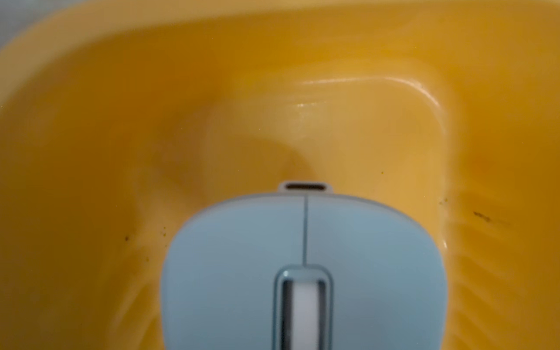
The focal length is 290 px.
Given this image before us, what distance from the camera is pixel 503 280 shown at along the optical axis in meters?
0.110

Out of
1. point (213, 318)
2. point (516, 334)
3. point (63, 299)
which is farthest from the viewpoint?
point (516, 334)

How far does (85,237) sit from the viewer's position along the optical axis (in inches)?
3.63

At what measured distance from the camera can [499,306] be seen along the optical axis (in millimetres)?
113

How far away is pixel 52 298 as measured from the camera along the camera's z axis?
7.8 cm

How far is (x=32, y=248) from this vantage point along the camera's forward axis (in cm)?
7.1

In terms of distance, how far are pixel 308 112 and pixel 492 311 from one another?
0.364ft

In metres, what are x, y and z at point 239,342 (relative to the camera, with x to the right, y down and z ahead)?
(-0.007, 0.029, 0.055)

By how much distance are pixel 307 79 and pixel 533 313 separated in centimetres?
11.5

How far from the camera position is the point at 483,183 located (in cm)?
11.4

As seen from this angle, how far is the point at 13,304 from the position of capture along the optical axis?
6.7cm

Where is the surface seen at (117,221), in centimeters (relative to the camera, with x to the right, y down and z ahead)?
(-5.8, 1.6, 11.0)

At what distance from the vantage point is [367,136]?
0.122m

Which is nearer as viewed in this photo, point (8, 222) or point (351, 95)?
point (8, 222)

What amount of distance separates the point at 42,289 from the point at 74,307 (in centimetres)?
1.3

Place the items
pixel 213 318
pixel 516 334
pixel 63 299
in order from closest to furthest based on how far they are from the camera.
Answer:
pixel 213 318 → pixel 63 299 → pixel 516 334

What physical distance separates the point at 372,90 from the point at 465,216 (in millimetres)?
68

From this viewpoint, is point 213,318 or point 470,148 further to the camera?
point 470,148

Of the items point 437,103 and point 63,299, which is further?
point 437,103

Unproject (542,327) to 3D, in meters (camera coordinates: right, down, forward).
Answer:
(0.094, 0.051, 0.097)

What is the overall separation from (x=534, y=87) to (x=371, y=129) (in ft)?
0.180

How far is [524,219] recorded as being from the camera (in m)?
0.097

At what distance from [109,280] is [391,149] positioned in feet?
0.384
